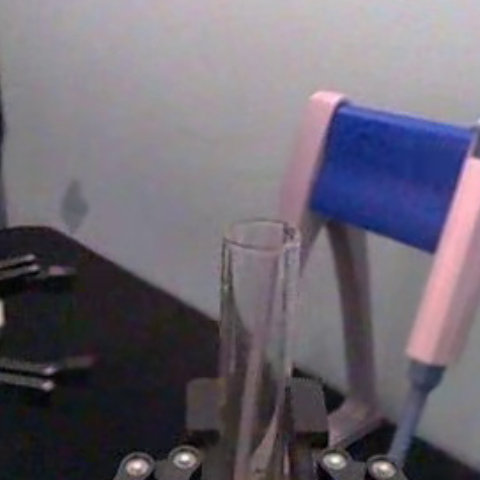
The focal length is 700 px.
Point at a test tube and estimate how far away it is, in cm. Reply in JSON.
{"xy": [271, 257], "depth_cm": 13.1}
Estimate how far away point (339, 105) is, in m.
0.42
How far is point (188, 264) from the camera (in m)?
0.75
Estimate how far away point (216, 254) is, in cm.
70.9
